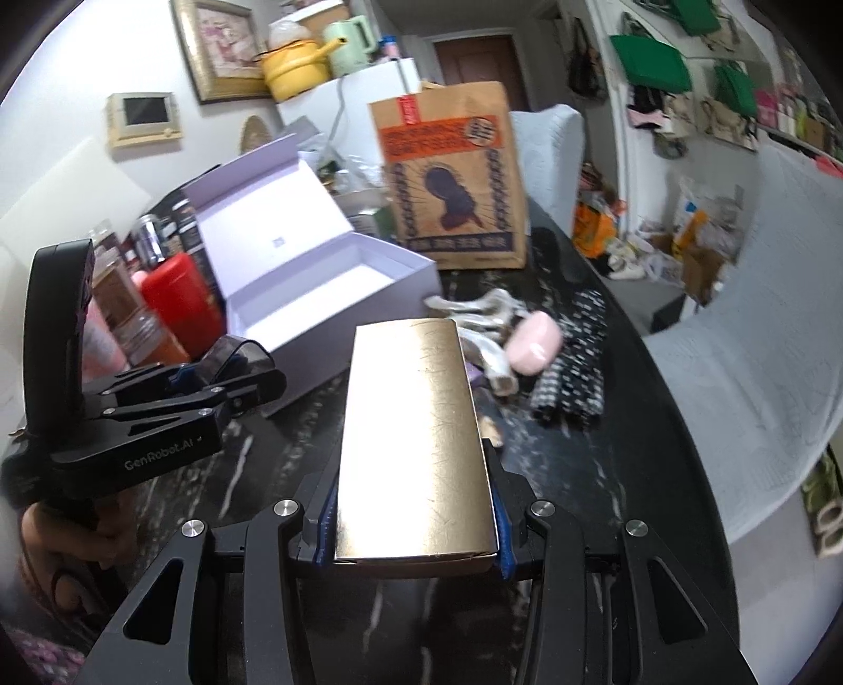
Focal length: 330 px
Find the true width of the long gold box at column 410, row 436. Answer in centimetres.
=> 4.4 centimetres.
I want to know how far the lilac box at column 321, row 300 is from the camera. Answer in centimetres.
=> 44.3 centimetres.
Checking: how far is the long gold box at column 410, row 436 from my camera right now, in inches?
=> 4.0 inches.
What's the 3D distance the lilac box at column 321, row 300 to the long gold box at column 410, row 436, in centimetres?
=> 38.3 centimetres.
